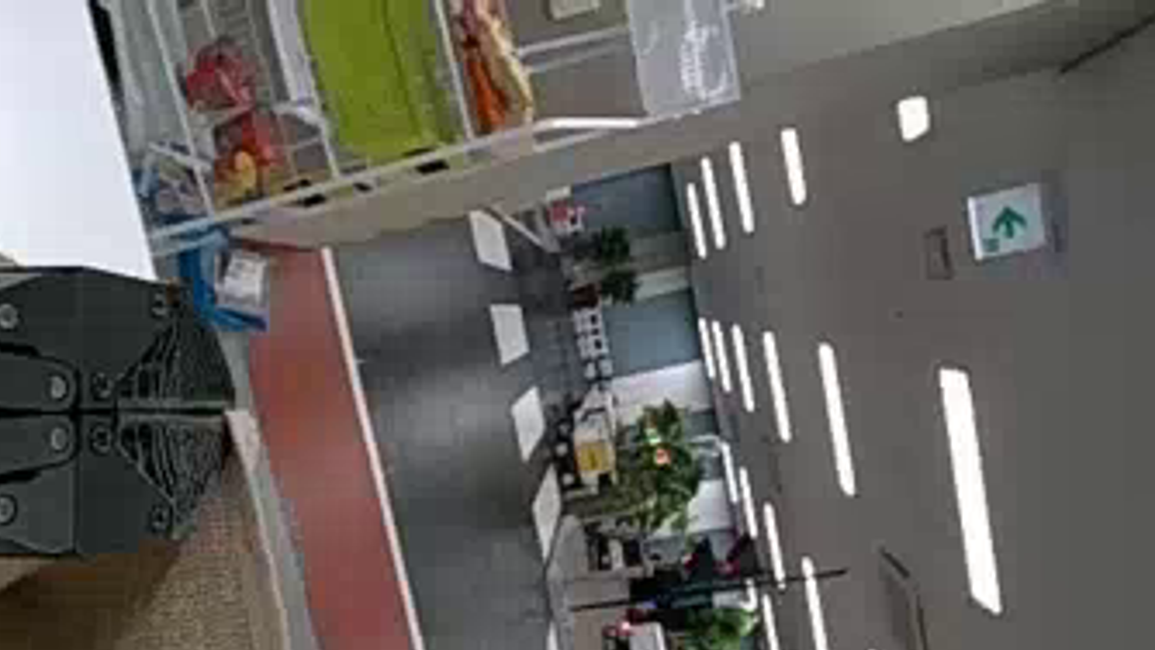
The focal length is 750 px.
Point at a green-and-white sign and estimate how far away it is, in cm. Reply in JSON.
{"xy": [1008, 223], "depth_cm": 266.4}
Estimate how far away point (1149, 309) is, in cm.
229.5
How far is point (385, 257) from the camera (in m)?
3.979
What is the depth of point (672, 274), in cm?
1164.8
